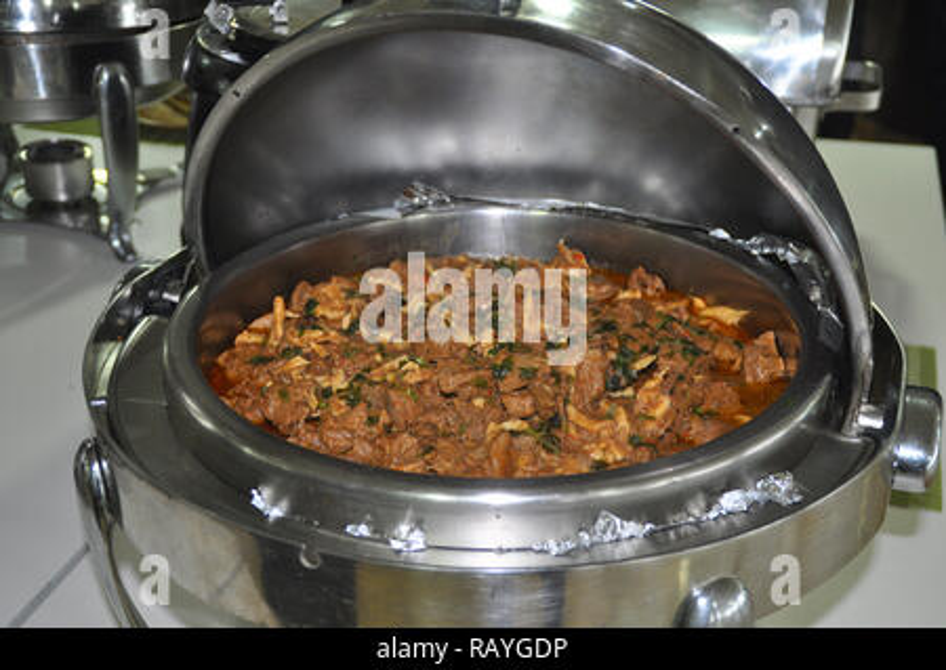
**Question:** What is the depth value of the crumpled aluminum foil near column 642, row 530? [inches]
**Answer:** approximately 36.3 inches

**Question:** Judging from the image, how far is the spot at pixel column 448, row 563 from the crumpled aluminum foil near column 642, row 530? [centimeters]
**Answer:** approximately 10.6 centimeters

